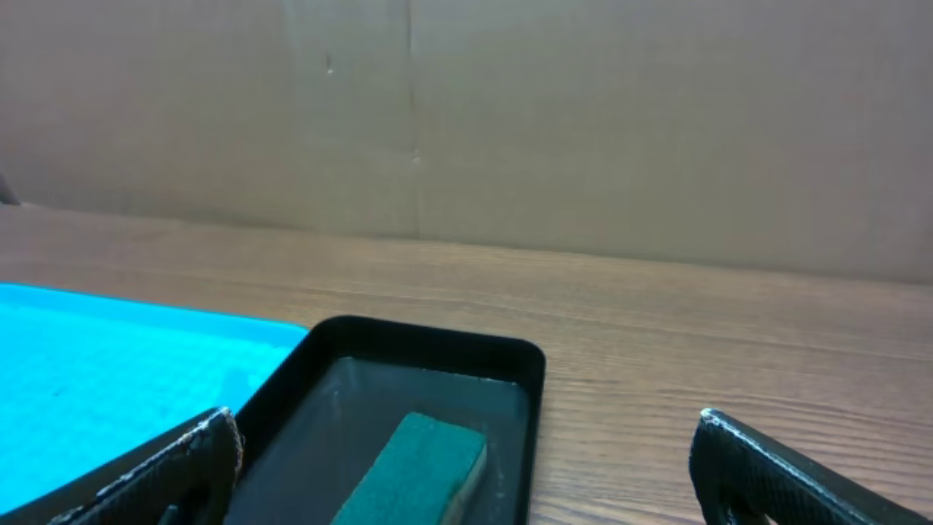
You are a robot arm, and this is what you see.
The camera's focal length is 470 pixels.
if the hand moves 150 mm straight ahead, does it still fall short of the green sponge
(1) No
(2) Yes
(1) No
Where do I need to move, side to side and up and down, to be pointing at the green sponge?
(1) 27 mm to the right and 150 mm down
(2) 27 mm to the right and 150 mm up
(3) 27 mm to the left and 150 mm up
(4) 27 mm to the left and 150 mm down
(4) 27 mm to the left and 150 mm down
